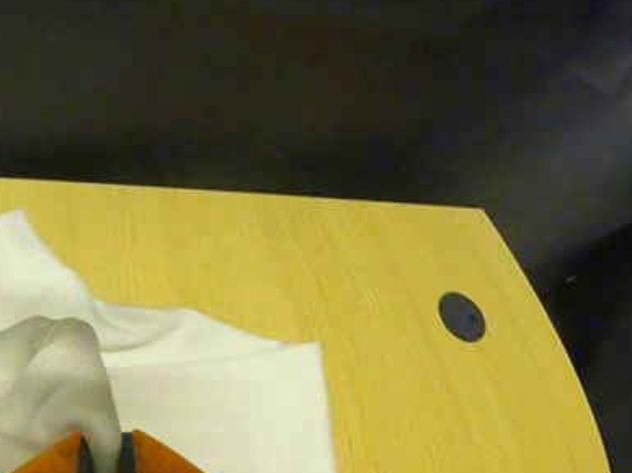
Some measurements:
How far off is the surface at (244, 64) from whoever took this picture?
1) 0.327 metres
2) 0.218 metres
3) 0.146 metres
1
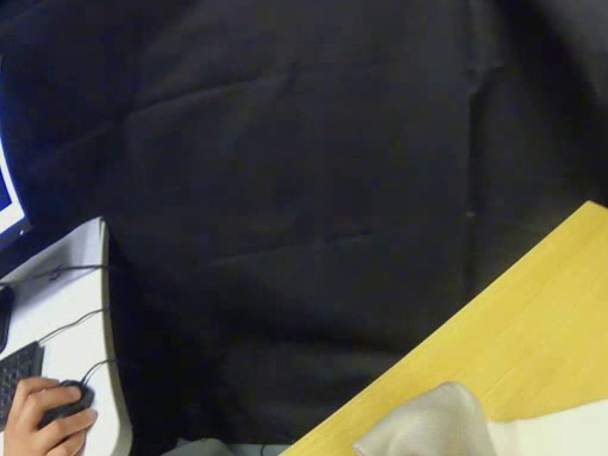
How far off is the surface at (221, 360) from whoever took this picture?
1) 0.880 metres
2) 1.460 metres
1
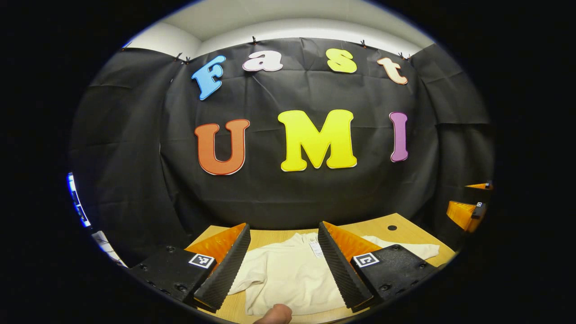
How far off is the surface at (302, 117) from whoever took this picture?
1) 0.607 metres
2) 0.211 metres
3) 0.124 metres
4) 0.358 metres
1
